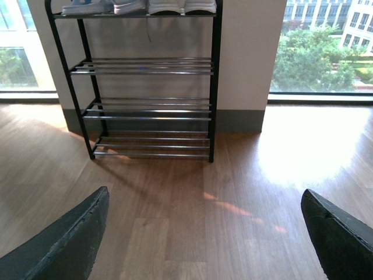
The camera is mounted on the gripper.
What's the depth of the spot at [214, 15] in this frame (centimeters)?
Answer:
65.5 centimeters
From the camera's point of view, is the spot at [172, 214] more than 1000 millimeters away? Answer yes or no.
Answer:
no
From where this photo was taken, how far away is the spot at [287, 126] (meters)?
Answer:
1.137 meters
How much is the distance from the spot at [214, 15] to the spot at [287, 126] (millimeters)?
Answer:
697 millimeters
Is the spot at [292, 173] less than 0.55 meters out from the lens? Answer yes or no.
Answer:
no
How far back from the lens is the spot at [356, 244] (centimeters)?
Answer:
7.0 centimeters
